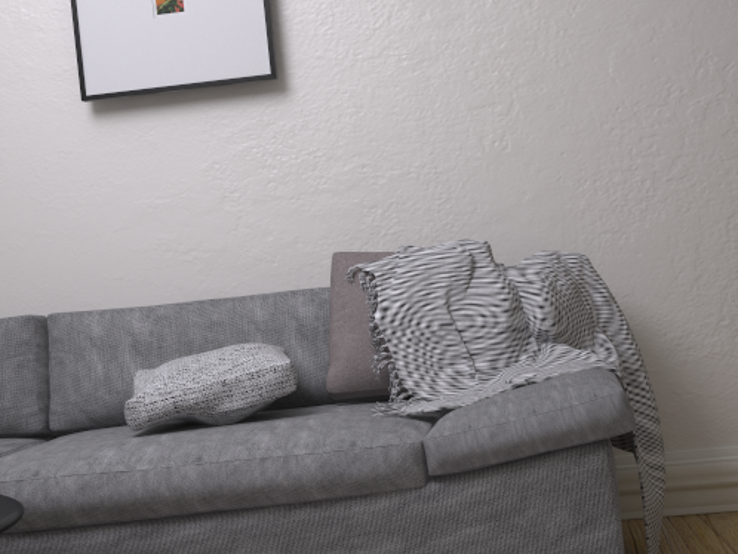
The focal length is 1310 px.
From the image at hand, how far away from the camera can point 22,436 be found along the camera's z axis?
369 cm

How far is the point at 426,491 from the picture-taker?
2615 mm

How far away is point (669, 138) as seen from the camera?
3.66 m

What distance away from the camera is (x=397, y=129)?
148 inches

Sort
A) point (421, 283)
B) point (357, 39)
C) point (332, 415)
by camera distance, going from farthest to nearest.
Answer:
point (357, 39), point (421, 283), point (332, 415)

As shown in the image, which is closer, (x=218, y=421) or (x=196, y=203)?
(x=218, y=421)

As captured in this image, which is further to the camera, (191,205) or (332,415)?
(191,205)

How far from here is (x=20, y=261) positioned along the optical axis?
3927 mm

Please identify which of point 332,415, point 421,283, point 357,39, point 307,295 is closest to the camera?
point 332,415

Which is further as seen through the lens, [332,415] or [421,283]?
[421,283]

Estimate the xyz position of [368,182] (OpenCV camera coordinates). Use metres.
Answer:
(0.00, -0.27, 3.78)

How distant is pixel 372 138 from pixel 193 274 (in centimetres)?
66

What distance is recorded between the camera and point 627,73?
367 cm

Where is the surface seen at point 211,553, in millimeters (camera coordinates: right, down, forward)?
(-321, 564, 2674)

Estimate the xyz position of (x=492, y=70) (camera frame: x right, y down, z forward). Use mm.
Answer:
(350, -584, 3719)

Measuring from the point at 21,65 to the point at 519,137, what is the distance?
1.48 m

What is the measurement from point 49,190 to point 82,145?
0.16 metres

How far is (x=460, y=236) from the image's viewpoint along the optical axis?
3.74 meters

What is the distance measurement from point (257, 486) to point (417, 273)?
848mm

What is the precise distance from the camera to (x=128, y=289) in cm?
388

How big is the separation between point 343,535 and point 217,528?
0.85 ft

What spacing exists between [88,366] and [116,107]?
2.67 feet

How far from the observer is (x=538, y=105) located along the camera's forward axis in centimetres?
370
